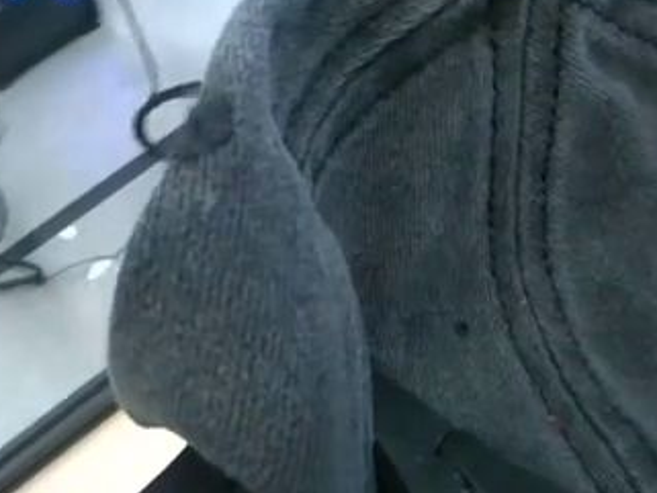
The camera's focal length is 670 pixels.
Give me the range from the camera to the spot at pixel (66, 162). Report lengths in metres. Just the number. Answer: 1.89
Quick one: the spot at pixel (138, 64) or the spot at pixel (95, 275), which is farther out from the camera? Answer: spot at pixel (138, 64)
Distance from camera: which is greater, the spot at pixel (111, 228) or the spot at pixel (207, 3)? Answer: spot at pixel (207, 3)
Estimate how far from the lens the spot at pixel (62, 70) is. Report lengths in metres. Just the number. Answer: 2.18
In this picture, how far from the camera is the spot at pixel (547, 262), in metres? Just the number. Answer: 0.12
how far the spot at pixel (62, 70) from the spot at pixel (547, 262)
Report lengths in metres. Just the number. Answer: 2.35
